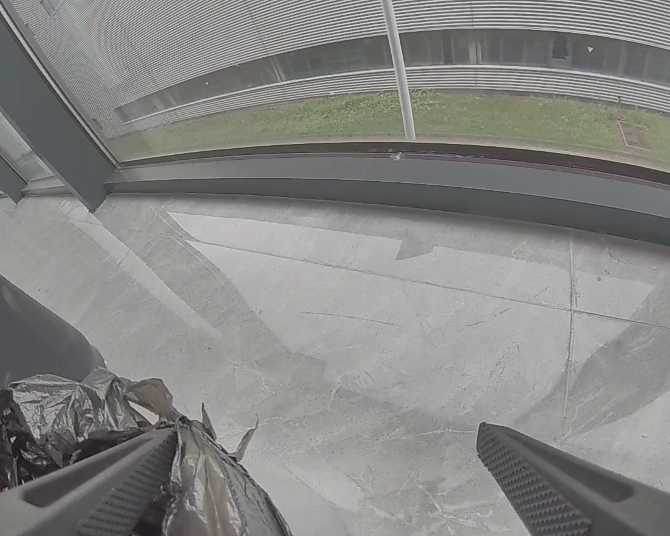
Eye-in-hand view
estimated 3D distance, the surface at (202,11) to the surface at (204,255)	15.7 inches
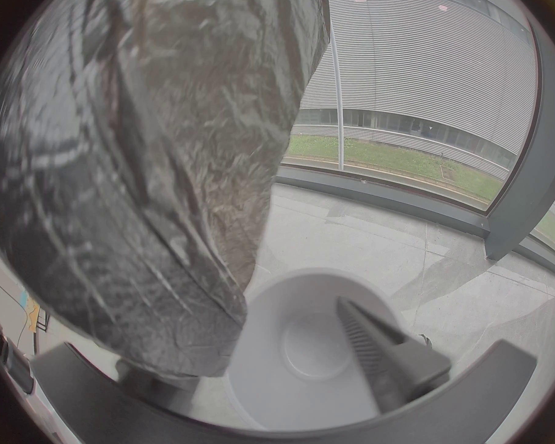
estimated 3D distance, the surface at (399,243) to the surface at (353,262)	6.5 inches
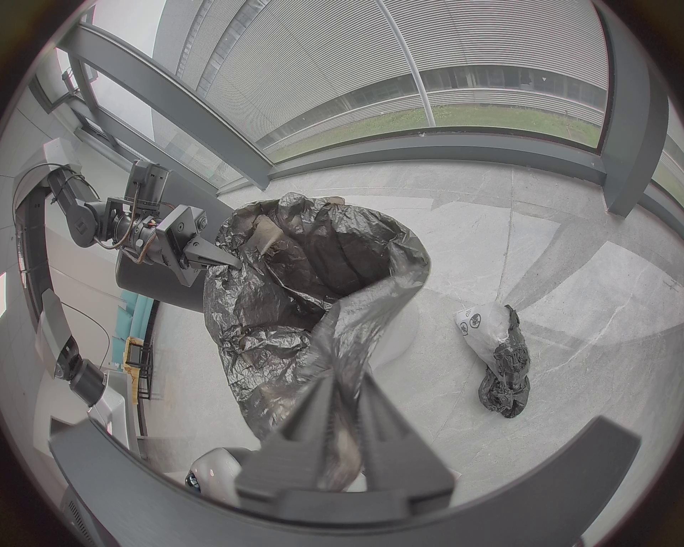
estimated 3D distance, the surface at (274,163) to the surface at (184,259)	40.4 inches
